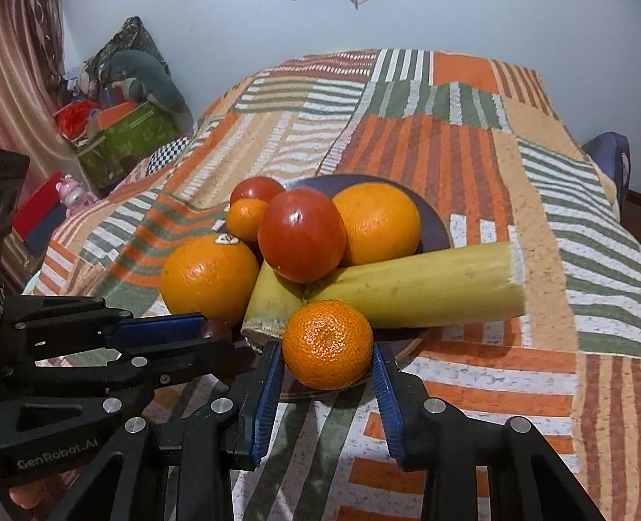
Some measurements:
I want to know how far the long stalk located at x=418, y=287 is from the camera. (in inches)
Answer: 4.7
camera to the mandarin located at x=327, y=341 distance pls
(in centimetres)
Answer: 10.8
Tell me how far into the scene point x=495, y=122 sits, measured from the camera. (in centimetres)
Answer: 30.3
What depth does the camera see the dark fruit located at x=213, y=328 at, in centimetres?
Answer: 14.4
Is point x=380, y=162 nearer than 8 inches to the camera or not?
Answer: No
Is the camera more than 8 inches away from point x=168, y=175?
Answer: Yes
